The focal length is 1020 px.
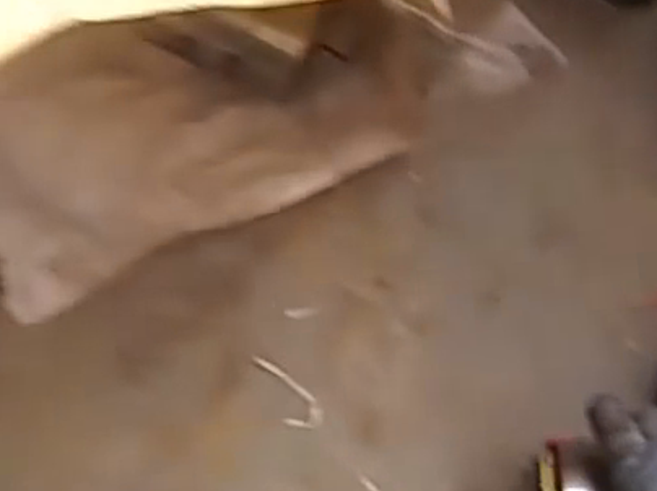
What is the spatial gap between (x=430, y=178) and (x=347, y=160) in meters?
0.06

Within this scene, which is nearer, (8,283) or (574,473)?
(574,473)

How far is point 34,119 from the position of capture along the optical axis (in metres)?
0.64

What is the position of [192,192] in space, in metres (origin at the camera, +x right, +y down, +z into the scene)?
(-0.086, -0.034, 0.652)

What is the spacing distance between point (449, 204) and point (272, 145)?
124 mm

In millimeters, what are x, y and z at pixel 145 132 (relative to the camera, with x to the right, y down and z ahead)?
(-116, -72, 649)

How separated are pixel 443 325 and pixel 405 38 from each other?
0.33 m

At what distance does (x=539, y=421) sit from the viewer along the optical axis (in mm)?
674

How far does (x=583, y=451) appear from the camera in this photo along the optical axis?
0.61m

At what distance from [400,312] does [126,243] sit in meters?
0.18

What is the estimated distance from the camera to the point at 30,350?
66.8 centimetres

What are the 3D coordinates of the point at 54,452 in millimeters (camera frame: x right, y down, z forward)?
(-172, 128, 672)

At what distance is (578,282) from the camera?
0.68 metres

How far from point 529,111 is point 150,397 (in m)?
0.31

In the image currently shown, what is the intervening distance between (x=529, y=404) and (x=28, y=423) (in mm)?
320

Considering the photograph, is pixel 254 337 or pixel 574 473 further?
pixel 254 337

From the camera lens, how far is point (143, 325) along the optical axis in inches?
26.26

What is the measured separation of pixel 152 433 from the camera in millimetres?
671

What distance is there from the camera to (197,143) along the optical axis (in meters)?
0.66

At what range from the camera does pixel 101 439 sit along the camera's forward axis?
0.67 metres
